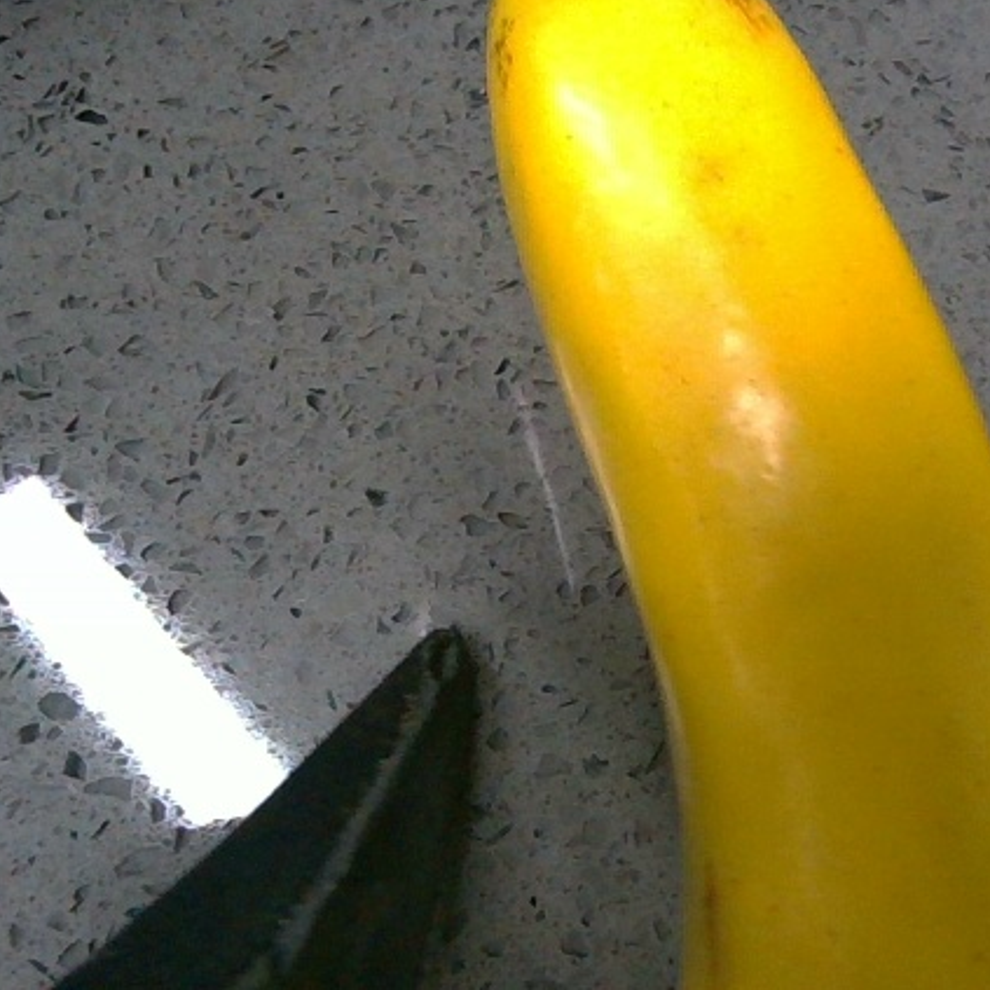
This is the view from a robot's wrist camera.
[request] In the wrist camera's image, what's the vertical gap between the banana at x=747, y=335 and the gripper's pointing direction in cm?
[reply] 3.9 centimetres up in the wrist view.
